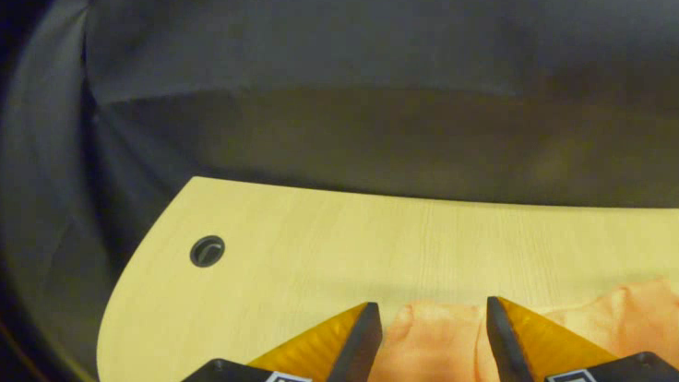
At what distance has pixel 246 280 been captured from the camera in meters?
0.332

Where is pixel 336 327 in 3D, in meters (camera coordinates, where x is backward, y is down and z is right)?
(-0.126, 0.071, -0.006)

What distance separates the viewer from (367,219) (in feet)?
1.239

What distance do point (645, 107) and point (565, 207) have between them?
0.204 m

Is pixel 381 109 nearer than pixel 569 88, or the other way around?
pixel 569 88

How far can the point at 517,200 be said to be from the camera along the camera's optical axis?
0.343m

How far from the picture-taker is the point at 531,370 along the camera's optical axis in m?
0.069

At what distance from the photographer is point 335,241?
35.9cm

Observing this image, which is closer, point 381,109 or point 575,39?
point 575,39

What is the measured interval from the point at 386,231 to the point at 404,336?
0.150 m

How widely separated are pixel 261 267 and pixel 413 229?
197mm

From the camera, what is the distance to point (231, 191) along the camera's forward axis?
457 mm

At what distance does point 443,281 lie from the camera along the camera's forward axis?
0.291m

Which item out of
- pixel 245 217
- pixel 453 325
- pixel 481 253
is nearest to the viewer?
pixel 453 325

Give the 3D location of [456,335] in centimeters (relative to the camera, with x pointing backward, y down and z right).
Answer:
(-23.8, 16.1, 10.0)

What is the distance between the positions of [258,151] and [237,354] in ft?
0.950

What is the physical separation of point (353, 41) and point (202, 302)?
36.6 cm

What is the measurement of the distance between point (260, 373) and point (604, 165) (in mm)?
395

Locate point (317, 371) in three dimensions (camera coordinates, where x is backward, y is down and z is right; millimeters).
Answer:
(-90, 74, -14)

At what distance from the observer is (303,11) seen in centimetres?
24.9

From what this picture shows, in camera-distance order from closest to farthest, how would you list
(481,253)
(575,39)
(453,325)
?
(575,39) → (453,325) → (481,253)

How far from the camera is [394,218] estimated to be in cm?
37.1

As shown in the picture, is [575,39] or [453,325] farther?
[453,325]
